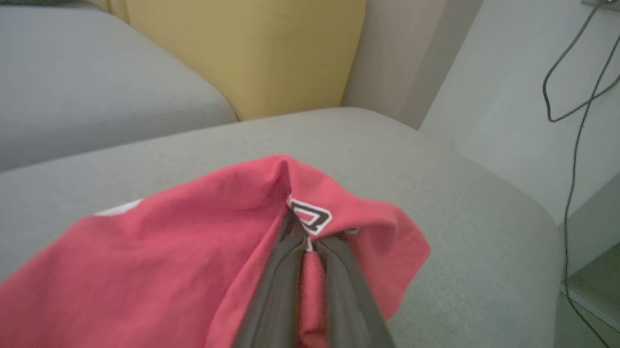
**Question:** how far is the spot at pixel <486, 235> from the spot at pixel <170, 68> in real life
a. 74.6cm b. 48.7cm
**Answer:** a

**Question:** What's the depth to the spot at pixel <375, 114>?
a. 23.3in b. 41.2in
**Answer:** a

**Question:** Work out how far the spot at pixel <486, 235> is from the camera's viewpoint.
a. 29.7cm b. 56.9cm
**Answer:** a

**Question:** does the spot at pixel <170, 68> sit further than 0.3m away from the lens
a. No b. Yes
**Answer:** b

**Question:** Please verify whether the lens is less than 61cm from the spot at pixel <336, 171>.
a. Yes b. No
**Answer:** a

